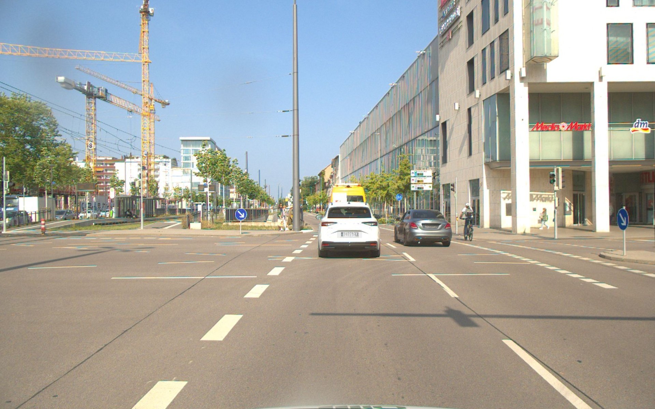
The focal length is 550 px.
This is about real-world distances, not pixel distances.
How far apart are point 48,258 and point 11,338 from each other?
10.7 metres

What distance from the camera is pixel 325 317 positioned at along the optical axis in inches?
293

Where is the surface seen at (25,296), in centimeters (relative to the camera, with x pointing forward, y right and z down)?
(908, -507, 150)

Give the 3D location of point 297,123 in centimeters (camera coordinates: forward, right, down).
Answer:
(3537, -229, -475)

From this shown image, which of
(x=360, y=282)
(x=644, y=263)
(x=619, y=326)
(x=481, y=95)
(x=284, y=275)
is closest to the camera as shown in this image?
(x=619, y=326)

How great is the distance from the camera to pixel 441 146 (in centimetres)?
5183

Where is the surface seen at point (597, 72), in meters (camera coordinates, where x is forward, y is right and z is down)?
(35.34, 17.01, -7.86)

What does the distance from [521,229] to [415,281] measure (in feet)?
86.2

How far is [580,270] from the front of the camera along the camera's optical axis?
41.8ft

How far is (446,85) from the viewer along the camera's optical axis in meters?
50.0

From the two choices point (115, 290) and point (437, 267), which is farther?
point (437, 267)

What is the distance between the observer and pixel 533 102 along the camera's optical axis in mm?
38194

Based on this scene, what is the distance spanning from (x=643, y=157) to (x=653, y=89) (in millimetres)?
4538

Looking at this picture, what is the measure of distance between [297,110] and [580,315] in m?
29.1

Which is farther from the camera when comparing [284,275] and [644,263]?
[644,263]

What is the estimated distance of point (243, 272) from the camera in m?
12.4

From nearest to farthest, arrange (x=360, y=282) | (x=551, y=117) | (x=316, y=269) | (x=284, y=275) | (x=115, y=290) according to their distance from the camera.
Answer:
(x=115, y=290) → (x=360, y=282) → (x=284, y=275) → (x=316, y=269) → (x=551, y=117)

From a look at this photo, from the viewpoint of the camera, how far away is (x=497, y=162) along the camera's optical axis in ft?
128

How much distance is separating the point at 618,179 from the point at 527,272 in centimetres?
4092

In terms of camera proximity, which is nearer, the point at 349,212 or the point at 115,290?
the point at 115,290

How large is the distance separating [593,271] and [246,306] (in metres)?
8.48

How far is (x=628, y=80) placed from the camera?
1393 inches

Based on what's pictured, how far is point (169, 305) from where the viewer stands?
27.2 ft
